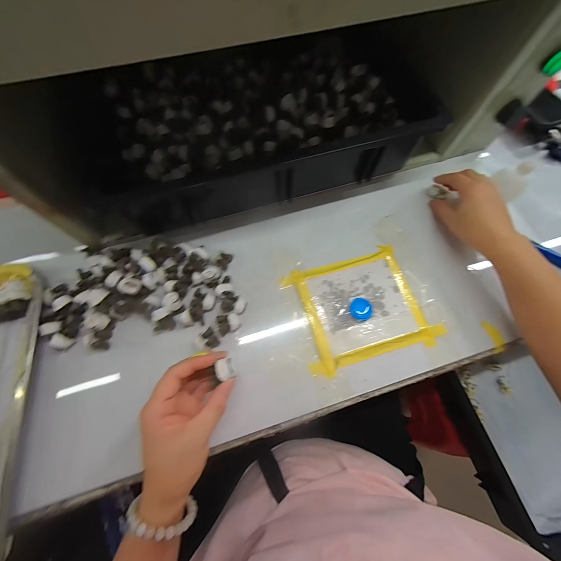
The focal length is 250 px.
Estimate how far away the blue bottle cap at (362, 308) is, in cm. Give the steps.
Endpoints: (361, 297), (361, 321)
True size ≈ 3.2 cm
Size in pixels = 321 - 297 = 24 px
Depth = focal length × true size / size in pixels = 250 × 3.2 / 24 = 33.3 cm
